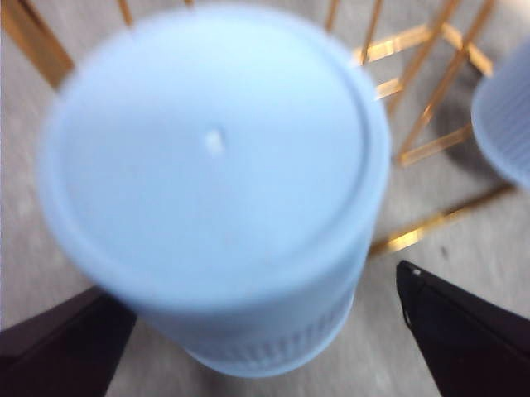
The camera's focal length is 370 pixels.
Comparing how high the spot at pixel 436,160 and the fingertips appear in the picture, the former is higher.
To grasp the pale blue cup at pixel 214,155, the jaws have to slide left.
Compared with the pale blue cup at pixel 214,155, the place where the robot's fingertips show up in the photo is lower.
